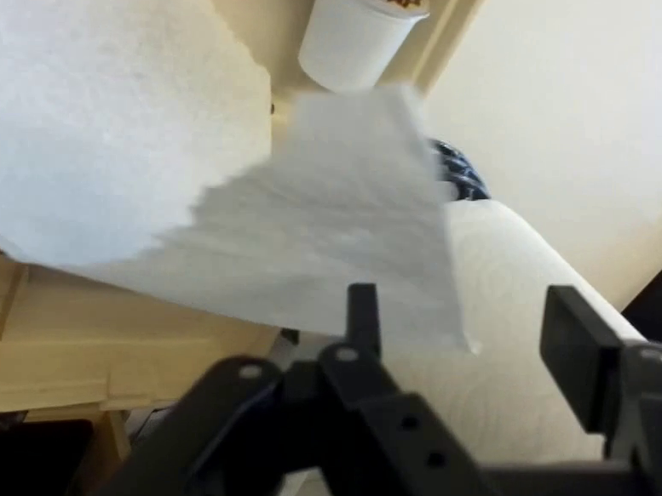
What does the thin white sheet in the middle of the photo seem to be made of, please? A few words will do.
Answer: Soft, thin paper
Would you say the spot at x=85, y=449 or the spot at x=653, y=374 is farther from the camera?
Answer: Farther: the spot at x=85, y=449
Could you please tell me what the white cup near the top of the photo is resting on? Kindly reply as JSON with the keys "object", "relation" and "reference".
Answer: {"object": "white cup", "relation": "on", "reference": "light tan surface"}
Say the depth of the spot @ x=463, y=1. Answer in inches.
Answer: Maybe 10.6 in.
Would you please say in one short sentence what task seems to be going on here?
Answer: A sheet of paper towel seems to be being pulled or torn from a roll.
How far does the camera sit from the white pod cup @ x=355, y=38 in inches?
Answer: It's roughly 10.3 in from the lens.
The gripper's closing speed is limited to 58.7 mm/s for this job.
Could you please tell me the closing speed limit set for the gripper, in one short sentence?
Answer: The gripper's closing speed is limited to 58.7 mm/s.
